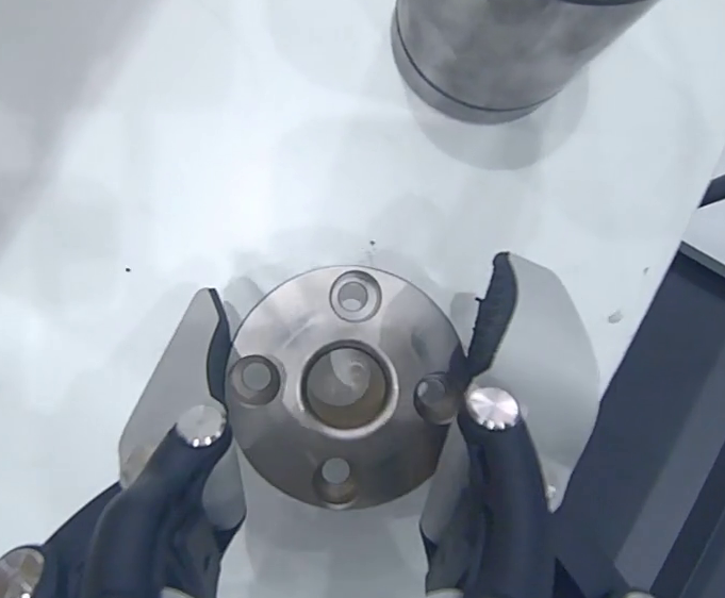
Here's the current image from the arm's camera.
dist the flanged disc located at (333, 386) to the spot at (468, 438)?

35 mm.

Could you estimate how far the spot at (615, 276) is from the camera?

145 mm.

does the spot at (473, 311) sit closer to the lens than the flanged disc located at (333, 386) does

No.

Which is at less depth: the spot at (468, 438) or the spot at (6, 231)?

The spot at (468, 438).

I'm trying to figure out if the spot at (76, 259) or the spot at (614, 19) is closer to the camera. Which?

The spot at (614, 19).

What distance is the spot at (417, 347) from the camera at?

113 mm.

How far is the spot at (614, 19) from the spot at (417, 347)?

74 mm.

